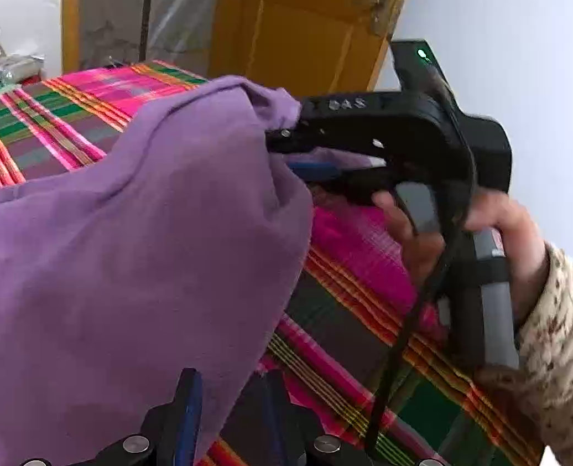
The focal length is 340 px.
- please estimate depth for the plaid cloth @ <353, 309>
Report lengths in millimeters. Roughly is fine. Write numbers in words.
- Two hundred thirteen millimetres
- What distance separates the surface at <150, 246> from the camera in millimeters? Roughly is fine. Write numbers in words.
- One hundred sixty-seven millimetres
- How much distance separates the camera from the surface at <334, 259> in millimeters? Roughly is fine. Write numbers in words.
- Two hundred forty-four millimetres
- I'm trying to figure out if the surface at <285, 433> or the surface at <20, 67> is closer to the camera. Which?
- The surface at <285, 433>
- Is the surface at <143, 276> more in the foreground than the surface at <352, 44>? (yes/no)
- Yes
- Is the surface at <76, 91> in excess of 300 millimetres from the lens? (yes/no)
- Yes
